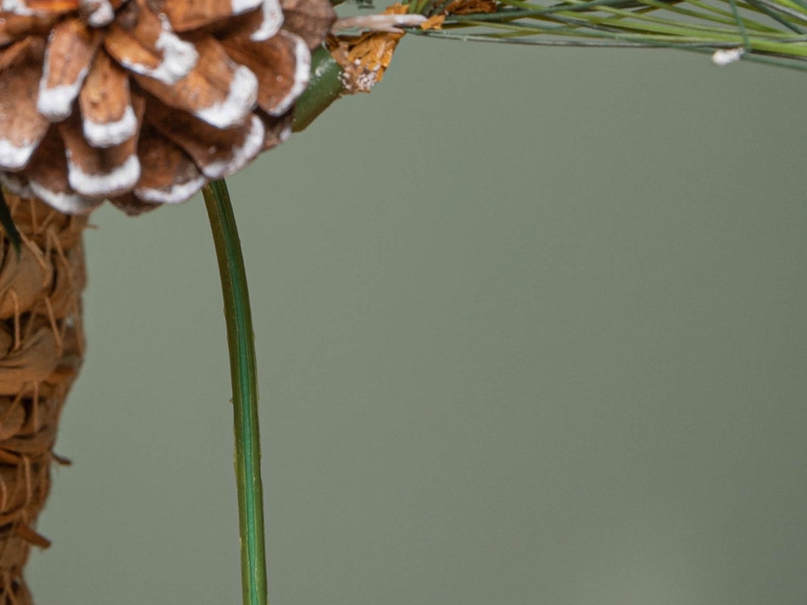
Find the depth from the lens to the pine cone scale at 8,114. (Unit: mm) approx. 287 millimetres
